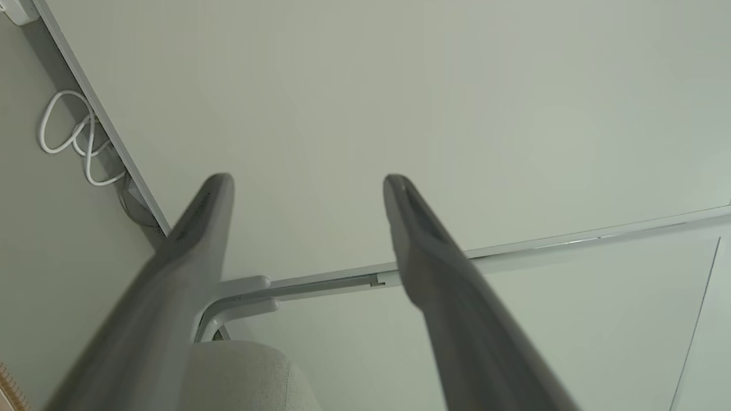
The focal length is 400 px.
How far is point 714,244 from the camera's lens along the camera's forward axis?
3.057ft

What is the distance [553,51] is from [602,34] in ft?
0.263

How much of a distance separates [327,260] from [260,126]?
363 mm

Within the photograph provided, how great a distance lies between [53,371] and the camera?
593 mm

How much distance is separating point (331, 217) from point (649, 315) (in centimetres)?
81.6

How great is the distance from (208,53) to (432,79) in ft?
1.282

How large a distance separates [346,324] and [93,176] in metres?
0.695

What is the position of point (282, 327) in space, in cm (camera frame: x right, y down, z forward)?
(-21.9, 32.1, 107.9)

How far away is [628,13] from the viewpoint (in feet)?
2.133

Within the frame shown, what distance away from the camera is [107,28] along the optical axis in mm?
594

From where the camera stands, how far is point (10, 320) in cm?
53.1

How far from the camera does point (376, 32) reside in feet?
2.095

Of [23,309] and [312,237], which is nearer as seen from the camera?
[23,309]

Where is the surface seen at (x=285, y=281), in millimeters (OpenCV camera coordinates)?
(-194, 184, 978)

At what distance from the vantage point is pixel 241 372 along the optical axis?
680 mm

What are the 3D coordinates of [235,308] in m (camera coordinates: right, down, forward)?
(-0.327, 0.258, 1.013)

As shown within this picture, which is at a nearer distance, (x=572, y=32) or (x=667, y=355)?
(x=572, y=32)

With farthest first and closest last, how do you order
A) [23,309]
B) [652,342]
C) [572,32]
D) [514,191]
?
[652,342] → [514,191] → [572,32] → [23,309]

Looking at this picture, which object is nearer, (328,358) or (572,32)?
(572,32)

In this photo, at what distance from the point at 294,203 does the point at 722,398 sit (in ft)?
4.588

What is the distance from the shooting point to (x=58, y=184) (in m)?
0.648

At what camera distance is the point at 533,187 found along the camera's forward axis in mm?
847

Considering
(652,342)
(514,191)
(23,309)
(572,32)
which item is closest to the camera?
(23,309)
